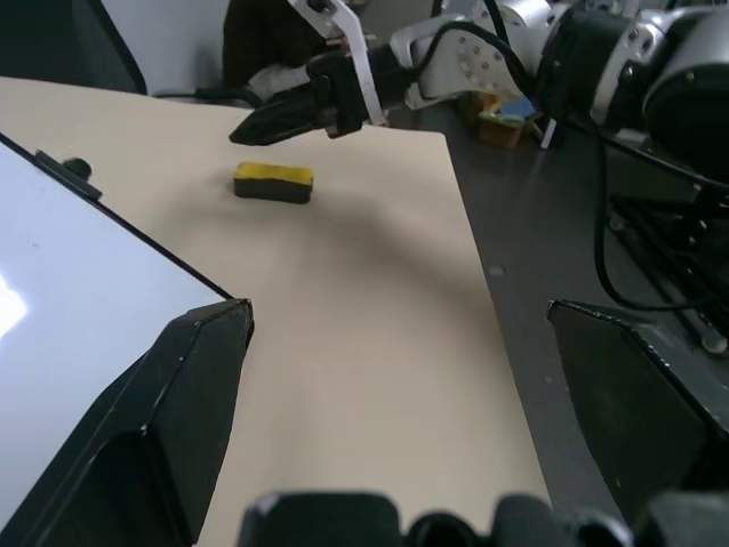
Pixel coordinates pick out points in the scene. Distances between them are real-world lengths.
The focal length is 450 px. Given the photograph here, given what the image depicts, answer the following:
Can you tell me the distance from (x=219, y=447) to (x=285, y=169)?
0.337 meters

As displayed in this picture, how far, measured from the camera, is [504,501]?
5.5cm

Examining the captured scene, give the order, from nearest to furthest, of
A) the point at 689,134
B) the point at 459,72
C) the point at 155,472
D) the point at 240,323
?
the point at 155,472 < the point at 240,323 < the point at 689,134 < the point at 459,72

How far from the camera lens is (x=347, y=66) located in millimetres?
326

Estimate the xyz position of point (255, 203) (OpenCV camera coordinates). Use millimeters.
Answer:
(-92, -59, 380)

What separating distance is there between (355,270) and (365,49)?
0.526ft

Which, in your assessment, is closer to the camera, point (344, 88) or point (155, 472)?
point (155, 472)

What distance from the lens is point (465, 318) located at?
0.973ft

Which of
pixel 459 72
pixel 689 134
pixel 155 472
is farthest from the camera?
pixel 459 72

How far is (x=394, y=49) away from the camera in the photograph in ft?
1.071

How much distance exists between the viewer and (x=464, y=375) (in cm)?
25.4

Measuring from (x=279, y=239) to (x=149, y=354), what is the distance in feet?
0.910

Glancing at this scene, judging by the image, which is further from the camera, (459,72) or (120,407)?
(459,72)

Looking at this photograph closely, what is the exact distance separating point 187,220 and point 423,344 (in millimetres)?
207

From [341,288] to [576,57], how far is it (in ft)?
0.668

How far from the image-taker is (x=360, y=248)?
343 mm

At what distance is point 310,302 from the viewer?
11.42 inches

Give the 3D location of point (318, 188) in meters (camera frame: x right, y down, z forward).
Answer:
(-0.042, -0.077, 0.409)

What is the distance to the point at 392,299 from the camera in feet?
0.985

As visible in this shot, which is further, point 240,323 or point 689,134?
point 689,134

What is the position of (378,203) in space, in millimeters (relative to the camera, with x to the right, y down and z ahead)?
(13, -61, 399)

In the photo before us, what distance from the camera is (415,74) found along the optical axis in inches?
12.91

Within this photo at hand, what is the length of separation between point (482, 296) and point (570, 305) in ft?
0.742
